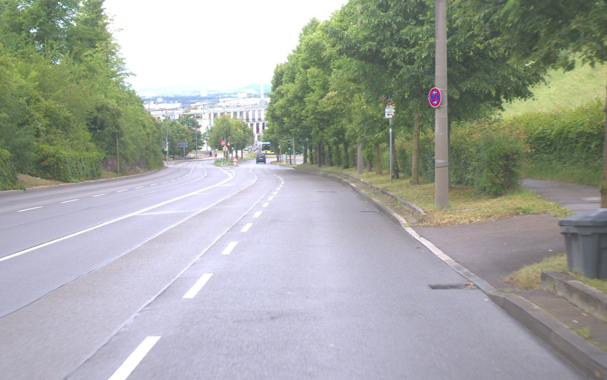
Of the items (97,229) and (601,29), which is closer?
(601,29)

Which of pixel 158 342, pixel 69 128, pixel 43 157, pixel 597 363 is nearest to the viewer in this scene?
pixel 597 363

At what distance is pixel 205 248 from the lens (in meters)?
21.1

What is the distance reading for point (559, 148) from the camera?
4111 cm

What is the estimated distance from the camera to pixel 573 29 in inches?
564

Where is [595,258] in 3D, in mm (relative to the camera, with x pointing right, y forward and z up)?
(2803, 12323, -648)

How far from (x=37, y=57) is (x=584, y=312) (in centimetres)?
5824

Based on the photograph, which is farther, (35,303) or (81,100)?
(81,100)

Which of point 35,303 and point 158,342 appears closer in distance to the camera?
point 158,342

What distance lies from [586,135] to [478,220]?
471 inches

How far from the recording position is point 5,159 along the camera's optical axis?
47.9 m

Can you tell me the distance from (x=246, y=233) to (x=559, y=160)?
59.1 ft

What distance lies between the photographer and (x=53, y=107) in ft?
206

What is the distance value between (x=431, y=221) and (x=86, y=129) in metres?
44.0

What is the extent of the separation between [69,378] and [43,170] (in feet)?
174

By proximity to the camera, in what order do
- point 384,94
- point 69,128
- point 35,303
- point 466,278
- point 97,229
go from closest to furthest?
point 35,303 → point 466,278 → point 97,229 → point 384,94 → point 69,128

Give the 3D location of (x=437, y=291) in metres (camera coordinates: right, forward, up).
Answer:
(1.55, 14.93, -1.17)

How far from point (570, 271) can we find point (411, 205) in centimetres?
1929

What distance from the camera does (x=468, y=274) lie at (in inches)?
652

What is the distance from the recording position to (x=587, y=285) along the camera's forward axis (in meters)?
12.0

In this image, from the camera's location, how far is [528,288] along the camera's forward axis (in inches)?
572

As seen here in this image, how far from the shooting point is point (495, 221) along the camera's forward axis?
2532cm

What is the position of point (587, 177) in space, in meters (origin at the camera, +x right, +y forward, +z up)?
(7.93, 35.91, 0.35)
